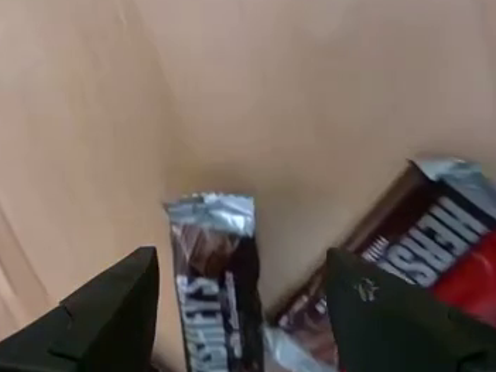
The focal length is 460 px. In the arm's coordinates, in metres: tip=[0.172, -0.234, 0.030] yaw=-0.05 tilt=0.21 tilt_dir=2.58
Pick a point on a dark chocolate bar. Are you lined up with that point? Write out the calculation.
Dark chocolate bar: at (212, 217)
Where the gripper would land: (257, 230)
Offset right in the picture ≈ -0.014 m
Offset up in the picture ≈ 0.003 m
Picture right, in the arm's axes = (cos(yaw), sin(yaw)) = (cos(-0.05), sin(-0.05)) = (0.999, -0.050)
Picture up, in the arm's axes = (-sin(yaw), cos(yaw)) = (0.050, 0.999)
Move = offset right × picture right + offset up × picture up = -0.014 × (0.999, -0.050) + 0.003 × (0.050, 0.999) = (-0.014, 0.004) m
Goal = tip + move = (0.172, -0.234) + (-0.014, 0.004) = (0.158, -0.230) m
Length of the move = √((-0.014)² + 0.004²) = 0.015 m
Lined up (within 0.02 m)? 0.015 < 0.02, so yes
